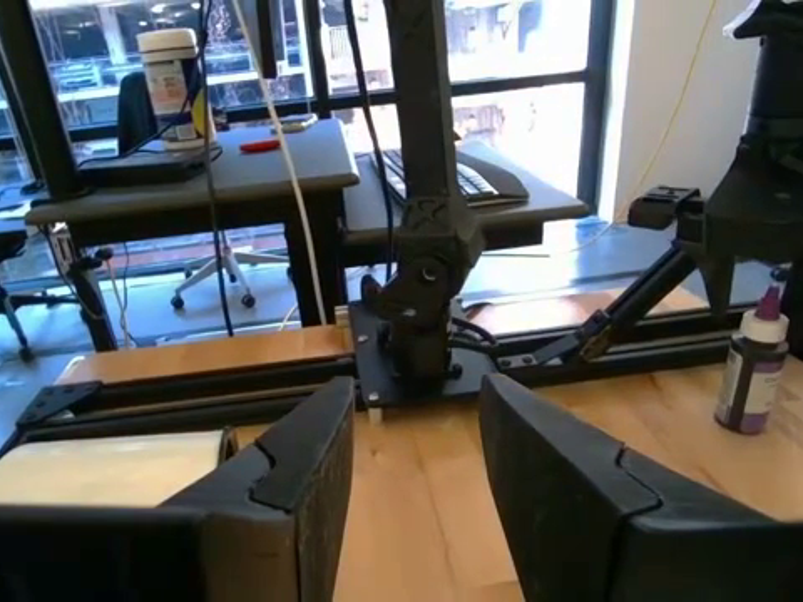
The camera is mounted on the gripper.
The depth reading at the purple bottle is 40.1 cm.
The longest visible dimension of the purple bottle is 11.8 cm.
